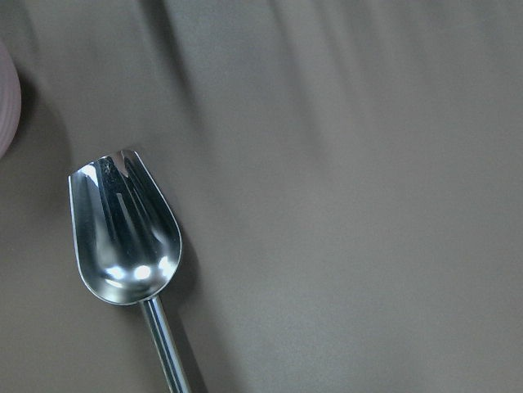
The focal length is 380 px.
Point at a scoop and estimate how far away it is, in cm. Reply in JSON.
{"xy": [123, 241], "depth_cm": 35.0}
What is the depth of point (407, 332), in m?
0.381
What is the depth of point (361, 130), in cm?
38.1
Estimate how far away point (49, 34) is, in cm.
38.1
